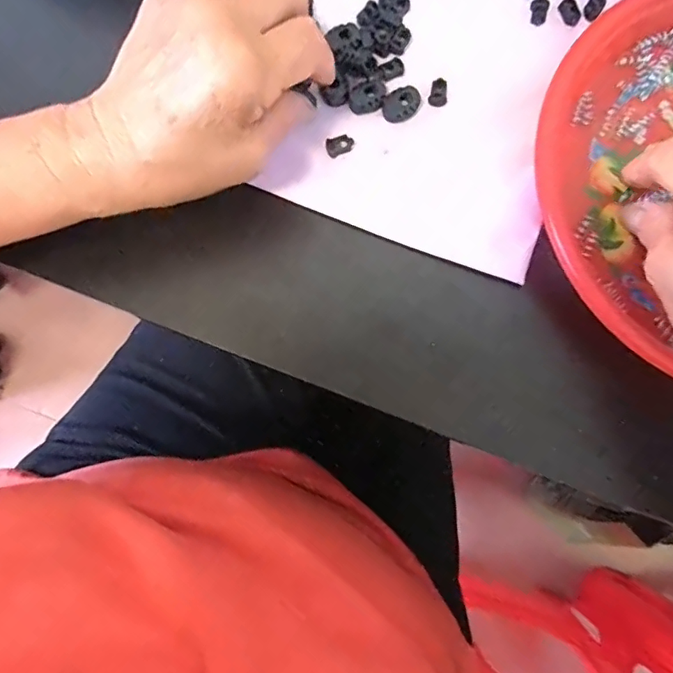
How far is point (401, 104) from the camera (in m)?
0.299
